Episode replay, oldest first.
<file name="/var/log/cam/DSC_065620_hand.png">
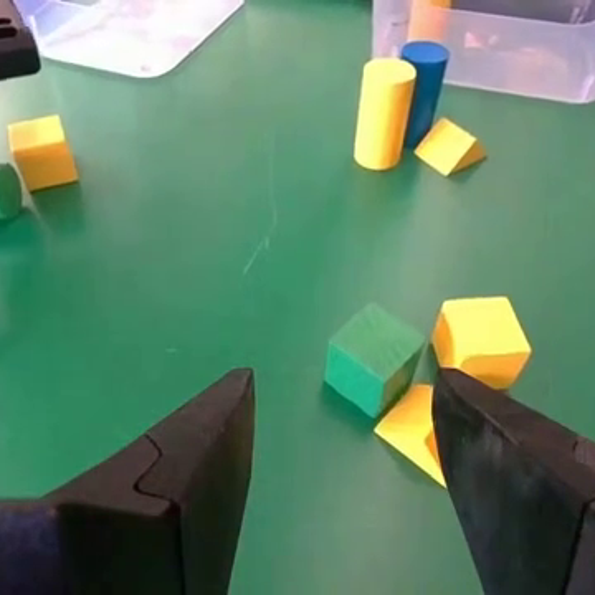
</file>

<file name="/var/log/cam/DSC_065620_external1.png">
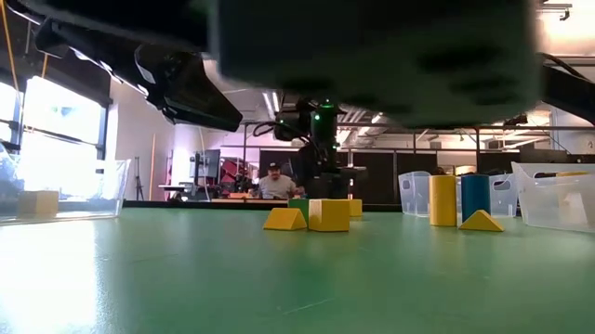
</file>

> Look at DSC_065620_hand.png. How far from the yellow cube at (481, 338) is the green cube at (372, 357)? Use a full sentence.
As the crow flies, the green cube at (372, 357) to the yellow cube at (481, 338) is 4.8 cm.
